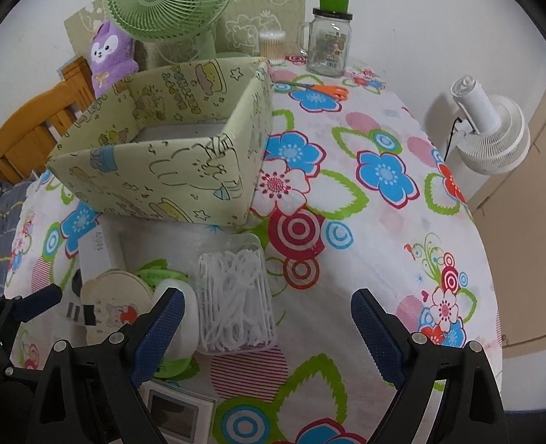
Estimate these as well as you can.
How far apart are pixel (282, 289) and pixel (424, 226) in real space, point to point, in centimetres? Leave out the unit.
16.2
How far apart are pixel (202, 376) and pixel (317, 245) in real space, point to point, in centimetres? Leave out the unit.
14.4
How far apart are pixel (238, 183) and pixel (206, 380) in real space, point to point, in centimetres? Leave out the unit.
14.8
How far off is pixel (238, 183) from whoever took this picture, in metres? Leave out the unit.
0.144
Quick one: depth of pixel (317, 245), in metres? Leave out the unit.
0.190
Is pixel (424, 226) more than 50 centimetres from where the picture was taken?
No.
